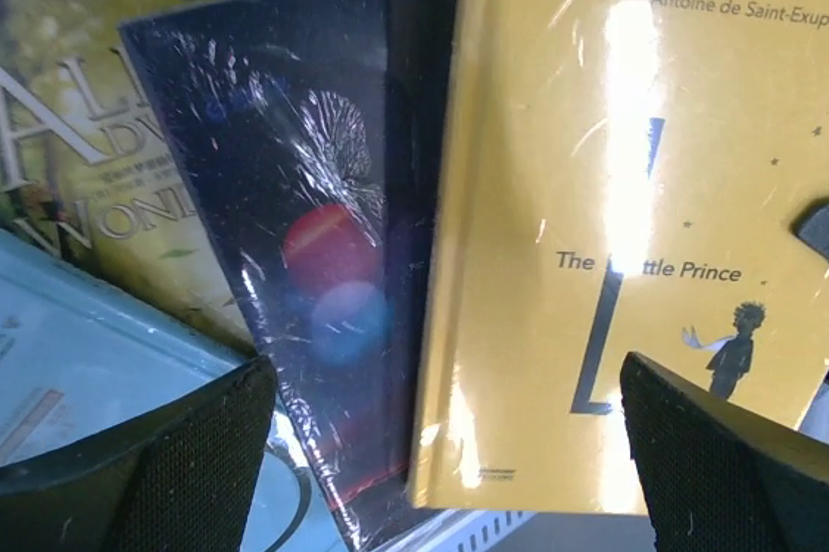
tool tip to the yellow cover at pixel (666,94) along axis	6 cm
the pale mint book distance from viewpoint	18 cm
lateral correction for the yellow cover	right
